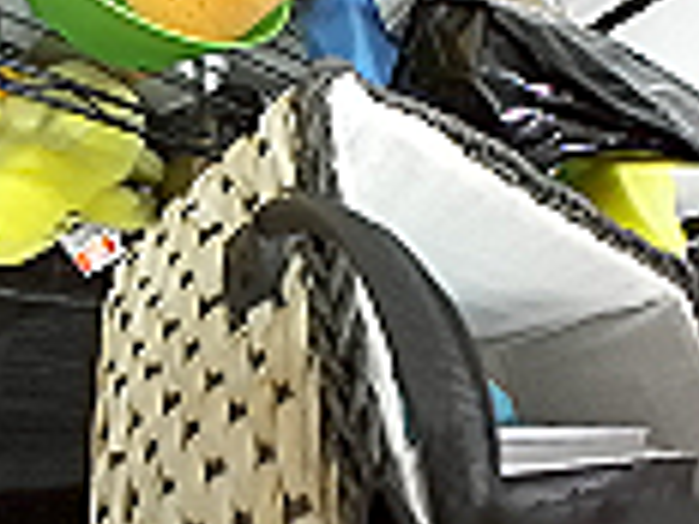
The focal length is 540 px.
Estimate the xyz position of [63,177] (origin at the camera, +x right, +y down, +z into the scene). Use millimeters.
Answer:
(-321, -95, 583)

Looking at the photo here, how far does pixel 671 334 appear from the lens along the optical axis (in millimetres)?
438

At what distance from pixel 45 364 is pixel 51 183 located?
363 millimetres

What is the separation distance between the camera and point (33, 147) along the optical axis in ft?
1.83

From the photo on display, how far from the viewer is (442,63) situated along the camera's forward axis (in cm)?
41.3

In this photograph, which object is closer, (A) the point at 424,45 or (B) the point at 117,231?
(A) the point at 424,45

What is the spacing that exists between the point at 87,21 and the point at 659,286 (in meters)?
0.44

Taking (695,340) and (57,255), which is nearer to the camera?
(695,340)

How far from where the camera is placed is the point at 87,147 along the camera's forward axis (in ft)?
1.94

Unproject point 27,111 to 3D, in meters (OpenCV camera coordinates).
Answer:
(-0.356, -0.167, 0.571)

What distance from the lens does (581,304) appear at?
1.453 feet

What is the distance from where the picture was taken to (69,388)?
81.2cm

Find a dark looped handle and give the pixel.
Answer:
(412, 340)

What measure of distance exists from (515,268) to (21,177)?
50.7 cm

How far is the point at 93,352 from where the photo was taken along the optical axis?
85.3 centimetres

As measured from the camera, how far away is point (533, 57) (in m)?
0.40

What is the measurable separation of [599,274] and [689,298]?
0.301ft

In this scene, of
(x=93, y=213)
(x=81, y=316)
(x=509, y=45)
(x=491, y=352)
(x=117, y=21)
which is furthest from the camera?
(x=81, y=316)
